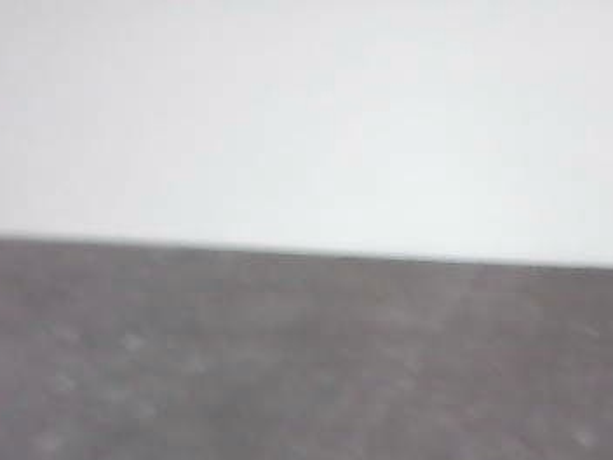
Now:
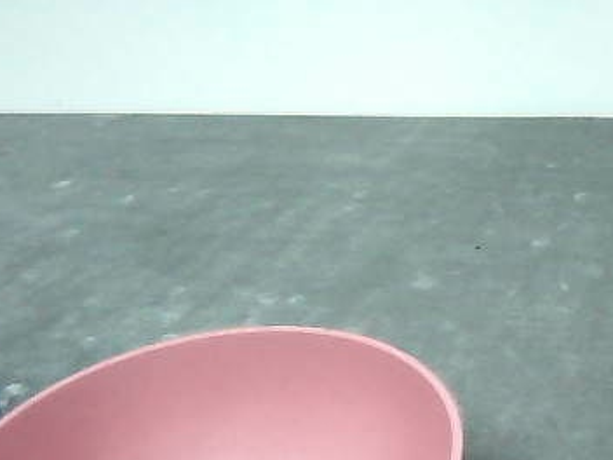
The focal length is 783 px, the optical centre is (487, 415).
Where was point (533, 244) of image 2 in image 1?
[579, 442]
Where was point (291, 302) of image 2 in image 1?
out of view
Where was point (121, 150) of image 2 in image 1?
[185, 300]
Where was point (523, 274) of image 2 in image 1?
out of view
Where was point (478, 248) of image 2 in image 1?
[527, 444]
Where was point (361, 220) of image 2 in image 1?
[416, 402]
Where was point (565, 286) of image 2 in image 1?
out of view
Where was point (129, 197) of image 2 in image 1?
[198, 365]
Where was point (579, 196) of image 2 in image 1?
out of view
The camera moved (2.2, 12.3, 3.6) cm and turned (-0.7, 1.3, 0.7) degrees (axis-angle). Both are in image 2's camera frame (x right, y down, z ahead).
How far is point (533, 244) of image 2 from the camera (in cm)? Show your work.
Same point in image 1: (579, 442)
Lens distortion: small
With the camera's turn undone = (579, 442) rotated by (0.7, -1.3, -0.7) degrees = (561, 431)
Shift in y = 431 - 244 = 187 px
Pixels from centre = 431 - 415 = 16 px
Depth = (focal length · move down - pixels from centre · move ahead) / shift = (783 · 12.3 - 16 · 3.6) / 187 = (9630.9 - 57.6) / 187 = 9573.3 / 187 = 51.2 cm
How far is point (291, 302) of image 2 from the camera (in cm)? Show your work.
Same point in image 1: out of view, so can't triangulate
Depth by eye ≈ 46.2 cm
